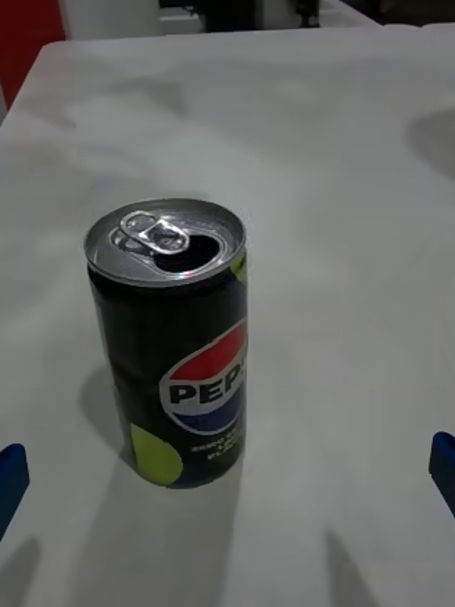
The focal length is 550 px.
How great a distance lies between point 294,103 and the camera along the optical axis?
58.5 centimetres

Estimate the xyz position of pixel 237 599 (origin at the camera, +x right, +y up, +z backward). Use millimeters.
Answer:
(3, -98, -181)

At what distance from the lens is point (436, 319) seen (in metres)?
0.299

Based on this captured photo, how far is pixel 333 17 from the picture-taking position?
9.544 ft

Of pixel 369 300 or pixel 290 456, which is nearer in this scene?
pixel 290 456

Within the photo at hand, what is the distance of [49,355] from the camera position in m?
0.277

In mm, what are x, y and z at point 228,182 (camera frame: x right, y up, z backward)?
(1, 96, -431)

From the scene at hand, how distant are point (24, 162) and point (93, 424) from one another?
12.27 inches

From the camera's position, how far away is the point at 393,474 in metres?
0.219

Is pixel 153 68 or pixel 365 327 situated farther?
pixel 153 68

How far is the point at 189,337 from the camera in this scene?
0.166m

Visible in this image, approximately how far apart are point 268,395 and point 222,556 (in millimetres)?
79

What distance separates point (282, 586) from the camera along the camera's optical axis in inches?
7.24

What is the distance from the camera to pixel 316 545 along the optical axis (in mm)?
195

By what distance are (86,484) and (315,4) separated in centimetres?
246.7

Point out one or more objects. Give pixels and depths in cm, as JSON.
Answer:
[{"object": "can", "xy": [169, 340], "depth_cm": 16.6}]

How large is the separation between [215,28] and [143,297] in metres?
2.534

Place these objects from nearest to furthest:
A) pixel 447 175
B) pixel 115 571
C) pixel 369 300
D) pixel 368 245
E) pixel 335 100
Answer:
pixel 115 571 → pixel 369 300 → pixel 368 245 → pixel 447 175 → pixel 335 100
